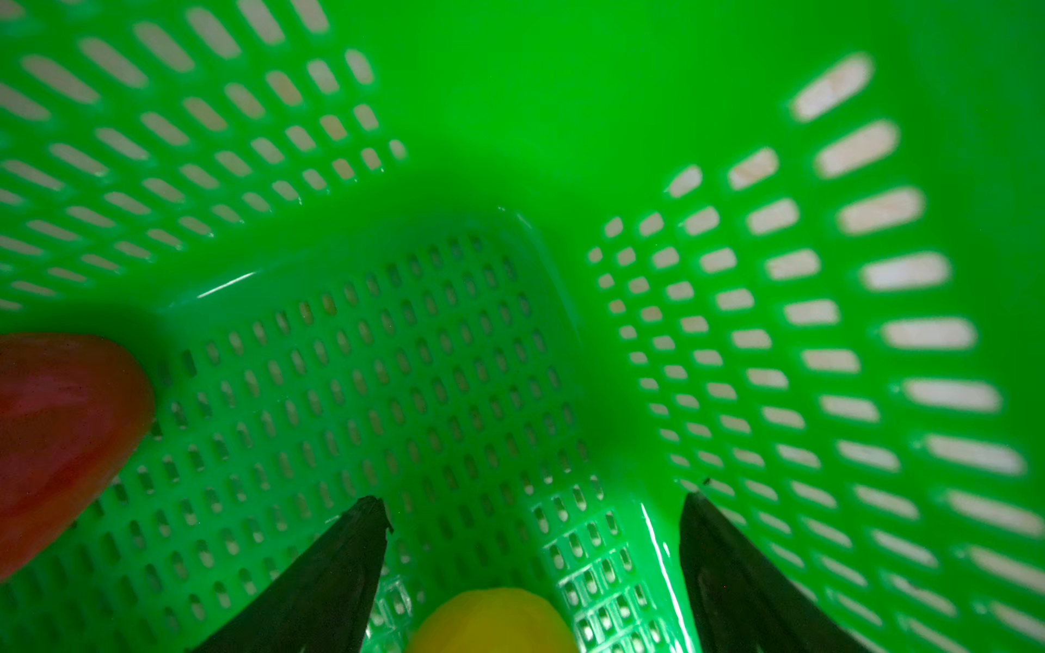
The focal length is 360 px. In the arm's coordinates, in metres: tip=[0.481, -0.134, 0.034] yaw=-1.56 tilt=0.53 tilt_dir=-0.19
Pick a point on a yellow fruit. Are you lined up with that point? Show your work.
Yellow fruit: pixel (487, 620)
Going straight down, the gripper lands at: (517, 490)
Error right in the image: about -0.009 m
Error up in the image: about -0.023 m
Image right, in the arm's axes = (cos(yaw), sin(yaw)) = (cos(-1.56), sin(-1.56)) = (0.011, -1.000)
Image up, in the arm's axes = (-sin(yaw), cos(yaw)) = (1.000, 0.011)
Move = error right * image right + error up * image up = -0.009 * (0.011, -1.000) + (-0.023) * (1.000, 0.011) = (-0.023, 0.009) m
Target = tip + move = (0.481, -0.134) + (-0.023, 0.009) = (0.458, -0.125) m
Distance to move = sqrt((-0.023)^2 + 0.009^2) = 0.025 m
Lined up (within 0.02 m)? 0.025 >= 0.02, so no
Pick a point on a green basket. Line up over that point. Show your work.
Green basket: pixel (317, 198)
Going straight down, the gripper lands at: (517, 490)
Error right in the image: about -0.054 m
Error up in the image: about 0.079 m
Image right, in the arm's axes = (cos(yaw), sin(yaw)) = (cos(-1.56), sin(-1.56)) = (0.011, -1.000)
Image up, in the arm's axes = (-sin(yaw), cos(yaw)) = (1.000, 0.011)
Move = error right * image right + error up * image up = -0.054 * (0.011, -1.000) + 0.079 * (1.000, 0.011) = (0.078, 0.055) m
Target = tip + move = (0.481, -0.134) + (0.078, 0.055) = (0.559, -0.079) m
Distance to move = sqrt(0.078^2 + 0.055^2) = 0.095 m
Lined up to begin with (within 0.02 m)? 0.095 >= 0.02, so no
